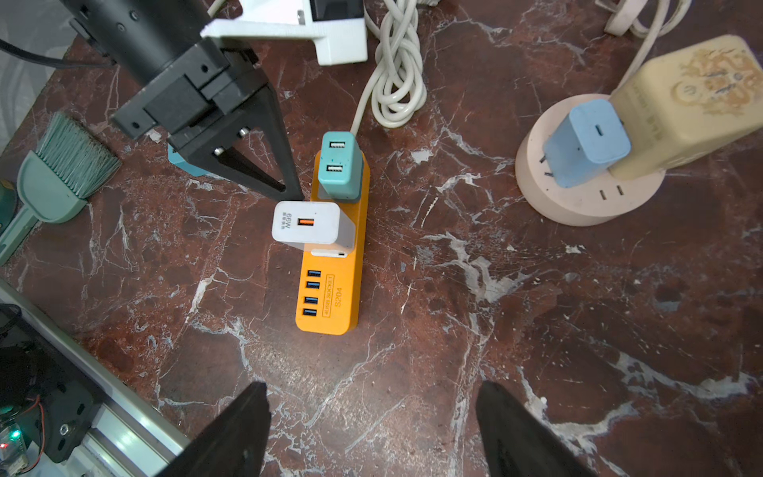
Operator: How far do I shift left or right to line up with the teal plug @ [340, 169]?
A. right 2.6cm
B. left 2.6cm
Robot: B. left 2.6cm
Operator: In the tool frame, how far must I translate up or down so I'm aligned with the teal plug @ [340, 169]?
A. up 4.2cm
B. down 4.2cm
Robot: A. up 4.2cm
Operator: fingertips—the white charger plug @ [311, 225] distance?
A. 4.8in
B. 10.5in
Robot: A. 4.8in
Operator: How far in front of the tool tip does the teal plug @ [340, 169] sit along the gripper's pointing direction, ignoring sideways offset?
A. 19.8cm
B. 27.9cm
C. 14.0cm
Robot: C. 14.0cm
